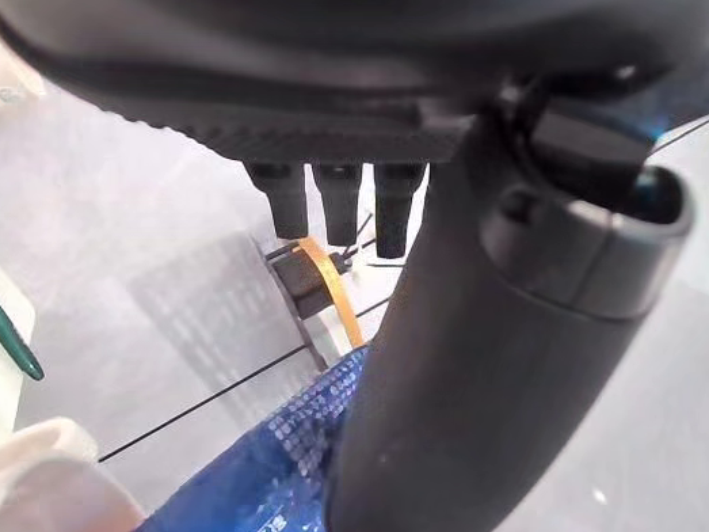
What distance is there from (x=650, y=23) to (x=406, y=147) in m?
0.03

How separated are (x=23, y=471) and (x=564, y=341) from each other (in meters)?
0.15

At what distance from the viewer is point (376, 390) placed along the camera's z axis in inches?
3.03

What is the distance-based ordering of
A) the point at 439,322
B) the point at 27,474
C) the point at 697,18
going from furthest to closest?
1. the point at 27,474
2. the point at 439,322
3. the point at 697,18

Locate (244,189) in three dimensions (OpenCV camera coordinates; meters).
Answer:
(-0.130, -0.091, 0.503)

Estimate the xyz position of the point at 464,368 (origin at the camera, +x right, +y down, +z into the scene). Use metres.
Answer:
(0.017, 0.016, 0.061)

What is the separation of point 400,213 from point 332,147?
0.277 feet

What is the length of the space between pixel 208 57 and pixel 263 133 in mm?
16

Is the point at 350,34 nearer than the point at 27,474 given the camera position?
Yes

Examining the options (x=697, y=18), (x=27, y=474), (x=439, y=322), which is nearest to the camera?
(x=697, y=18)

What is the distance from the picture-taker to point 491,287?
5.4 centimetres

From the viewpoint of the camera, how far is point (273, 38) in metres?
0.04

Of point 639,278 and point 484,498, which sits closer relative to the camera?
point 639,278

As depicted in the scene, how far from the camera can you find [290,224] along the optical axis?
15.0 centimetres

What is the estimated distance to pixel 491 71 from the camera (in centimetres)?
4.6

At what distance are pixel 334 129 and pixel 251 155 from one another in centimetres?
2.1

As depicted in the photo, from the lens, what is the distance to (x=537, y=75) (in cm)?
4.6

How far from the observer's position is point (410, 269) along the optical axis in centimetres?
6.7

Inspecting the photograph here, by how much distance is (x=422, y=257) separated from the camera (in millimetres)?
63

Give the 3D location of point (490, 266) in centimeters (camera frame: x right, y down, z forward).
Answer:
(1.8, 0.0, 5.3)

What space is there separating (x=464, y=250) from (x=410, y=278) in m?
0.01

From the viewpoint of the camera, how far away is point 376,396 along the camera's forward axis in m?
0.08
